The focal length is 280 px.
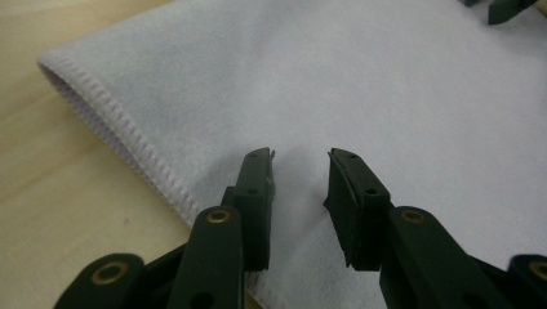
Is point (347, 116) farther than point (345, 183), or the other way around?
point (347, 116)

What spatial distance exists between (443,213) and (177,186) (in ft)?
0.391

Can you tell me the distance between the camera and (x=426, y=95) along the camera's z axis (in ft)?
0.583

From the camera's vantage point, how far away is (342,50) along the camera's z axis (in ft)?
0.558

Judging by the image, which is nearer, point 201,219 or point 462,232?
point 201,219

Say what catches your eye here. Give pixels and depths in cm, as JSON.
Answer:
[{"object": "stitched hem", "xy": [121, 126], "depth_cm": 8.5}]

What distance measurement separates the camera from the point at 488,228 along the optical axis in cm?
13.7

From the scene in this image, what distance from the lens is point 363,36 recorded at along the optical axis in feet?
0.601

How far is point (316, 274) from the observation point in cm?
9.0

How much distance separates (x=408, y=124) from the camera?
16.0 centimetres

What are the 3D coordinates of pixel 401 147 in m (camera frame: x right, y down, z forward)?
(0.067, -0.004, 0.145)

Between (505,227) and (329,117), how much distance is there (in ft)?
0.356

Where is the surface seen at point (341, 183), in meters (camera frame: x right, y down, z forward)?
(0.021, 0.009, 0.085)

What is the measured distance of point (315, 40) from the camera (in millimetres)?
166

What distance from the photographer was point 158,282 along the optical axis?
0.061 meters

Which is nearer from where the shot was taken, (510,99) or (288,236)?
(288,236)

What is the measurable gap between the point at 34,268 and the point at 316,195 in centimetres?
9.3

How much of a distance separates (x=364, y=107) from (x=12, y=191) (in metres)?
0.152
